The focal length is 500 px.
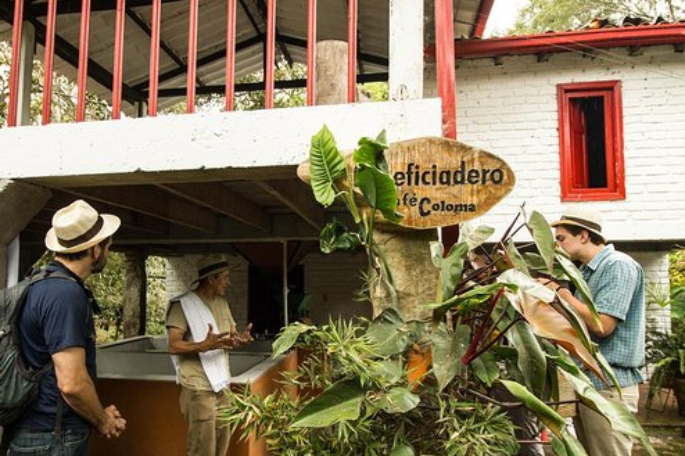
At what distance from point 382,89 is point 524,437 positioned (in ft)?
38.0

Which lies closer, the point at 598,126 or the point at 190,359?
the point at 190,359

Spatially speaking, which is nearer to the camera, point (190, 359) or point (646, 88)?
point (190, 359)

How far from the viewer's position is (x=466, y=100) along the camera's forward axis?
636 cm

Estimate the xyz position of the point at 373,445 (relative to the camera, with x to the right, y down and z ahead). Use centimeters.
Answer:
(10, 69, 156)

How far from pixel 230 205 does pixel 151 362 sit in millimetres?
2410

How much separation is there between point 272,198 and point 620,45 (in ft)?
14.5

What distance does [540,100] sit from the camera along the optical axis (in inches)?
251

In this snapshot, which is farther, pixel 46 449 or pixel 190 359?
pixel 190 359

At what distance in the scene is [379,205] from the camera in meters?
1.73

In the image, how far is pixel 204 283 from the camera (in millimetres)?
3646

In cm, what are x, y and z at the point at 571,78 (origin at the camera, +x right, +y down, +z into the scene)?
(274, -178, 640)

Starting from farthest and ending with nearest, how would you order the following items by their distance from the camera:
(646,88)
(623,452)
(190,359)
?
(646,88), (190,359), (623,452)

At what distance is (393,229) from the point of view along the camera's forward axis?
6.29 ft

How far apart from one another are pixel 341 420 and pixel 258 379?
9.37ft

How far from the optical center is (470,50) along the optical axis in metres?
5.96

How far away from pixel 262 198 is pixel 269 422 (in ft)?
10.8

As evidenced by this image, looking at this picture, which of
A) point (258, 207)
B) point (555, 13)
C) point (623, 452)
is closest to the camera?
point (623, 452)

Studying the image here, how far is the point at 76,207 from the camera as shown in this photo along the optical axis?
2.32 meters

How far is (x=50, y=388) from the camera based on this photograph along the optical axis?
2041 millimetres

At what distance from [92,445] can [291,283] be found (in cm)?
462

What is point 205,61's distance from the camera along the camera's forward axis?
6912mm

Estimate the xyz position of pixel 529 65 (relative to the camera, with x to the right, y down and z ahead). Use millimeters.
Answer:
(2235, -1941, 6401)
